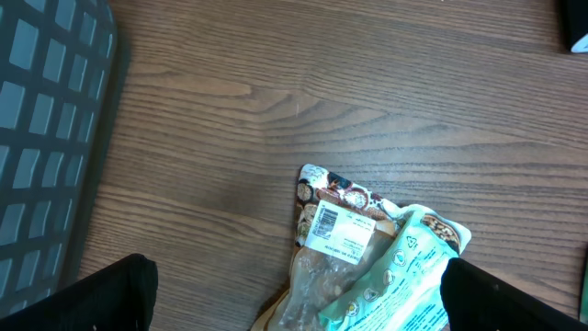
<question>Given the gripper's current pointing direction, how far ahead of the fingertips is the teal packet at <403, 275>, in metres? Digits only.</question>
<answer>0.095</answer>
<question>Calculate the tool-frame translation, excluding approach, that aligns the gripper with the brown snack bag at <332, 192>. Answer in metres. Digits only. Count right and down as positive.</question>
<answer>0.031, 0.059</answer>
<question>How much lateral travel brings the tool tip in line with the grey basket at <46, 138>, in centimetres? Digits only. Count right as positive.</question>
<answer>-16.6</answer>
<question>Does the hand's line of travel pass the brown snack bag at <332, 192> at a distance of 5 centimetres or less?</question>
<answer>no</answer>
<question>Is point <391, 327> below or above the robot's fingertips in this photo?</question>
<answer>below</answer>
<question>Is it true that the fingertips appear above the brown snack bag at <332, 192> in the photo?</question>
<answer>no</answer>
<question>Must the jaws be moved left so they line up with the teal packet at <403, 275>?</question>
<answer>no</answer>
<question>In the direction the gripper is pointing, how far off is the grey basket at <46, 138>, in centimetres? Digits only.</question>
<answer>11.4</answer>
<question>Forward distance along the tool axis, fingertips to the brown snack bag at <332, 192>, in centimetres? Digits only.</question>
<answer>14.6</answer>
